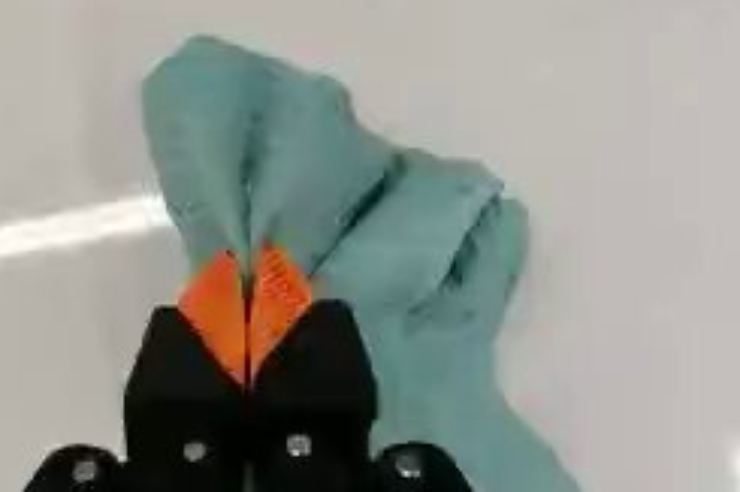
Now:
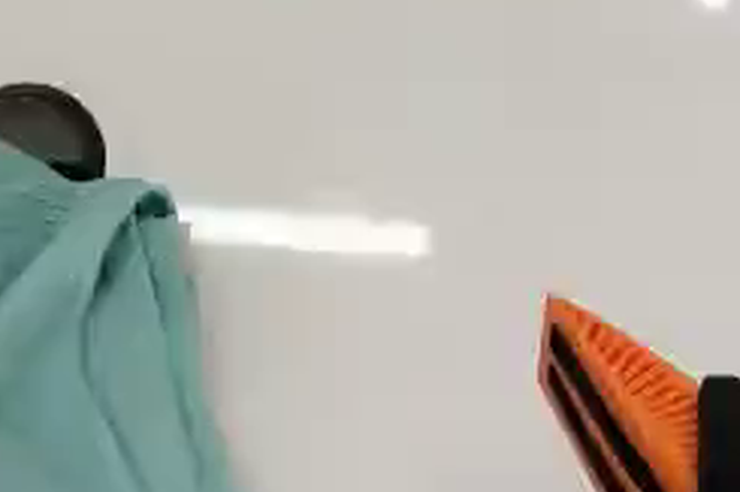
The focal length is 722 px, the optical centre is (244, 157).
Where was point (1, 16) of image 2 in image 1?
out of view
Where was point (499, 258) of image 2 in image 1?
[77, 213]
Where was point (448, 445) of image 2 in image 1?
[40, 425]
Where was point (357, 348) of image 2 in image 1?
out of view
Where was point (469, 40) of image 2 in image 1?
out of view
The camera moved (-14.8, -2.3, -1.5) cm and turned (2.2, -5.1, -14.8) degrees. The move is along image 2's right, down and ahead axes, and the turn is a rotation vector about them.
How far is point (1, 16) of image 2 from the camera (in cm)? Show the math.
Match in image 1: out of view, so can't triangulate
Estimated depth ~ 35.2 cm
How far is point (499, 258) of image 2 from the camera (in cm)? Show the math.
Match in image 1: (77, 213)
Lens distortion: small
Corrected for the turn = (77, 213) rotated by (-2.2, 5.1, 14.8) degrees = (130, 204)
Parallax in x = 130 - 499 = -369 px
Pixels from centre = 130 - 244 = -114 px
Depth = (focal length * move right - pixels from centre * move ahead) / parallax = (722 * (-14.8) - (-114) * (-1.5)) / (-369) = (-10685.6 - 171) / (-369) = -10856.6 / (-369) = 29.4 cm
